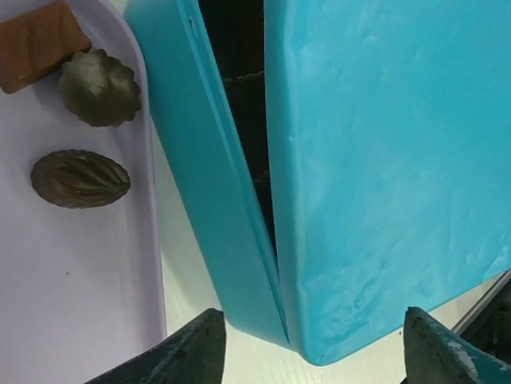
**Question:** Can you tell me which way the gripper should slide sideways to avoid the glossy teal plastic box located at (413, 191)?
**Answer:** left

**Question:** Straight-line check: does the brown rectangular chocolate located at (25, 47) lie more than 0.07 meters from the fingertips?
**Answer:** yes

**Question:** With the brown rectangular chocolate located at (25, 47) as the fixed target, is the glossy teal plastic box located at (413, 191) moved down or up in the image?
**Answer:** up

